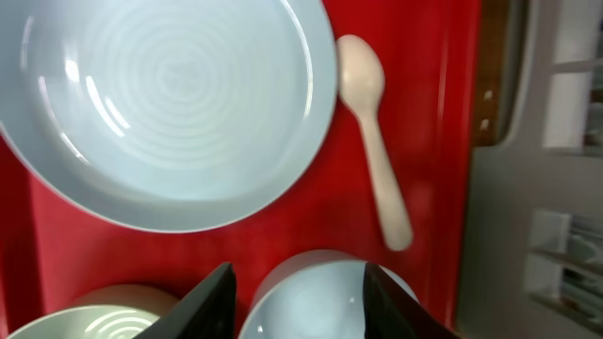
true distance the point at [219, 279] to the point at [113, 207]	0.131 meters
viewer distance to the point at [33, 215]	0.182 meters
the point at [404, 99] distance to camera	0.219 meters
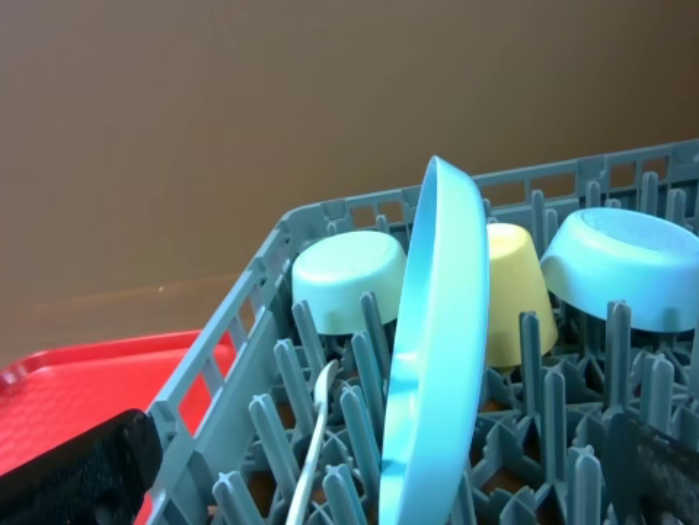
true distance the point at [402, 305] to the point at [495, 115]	0.337 meters
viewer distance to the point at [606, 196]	0.493 meters
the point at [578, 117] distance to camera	0.539 meters
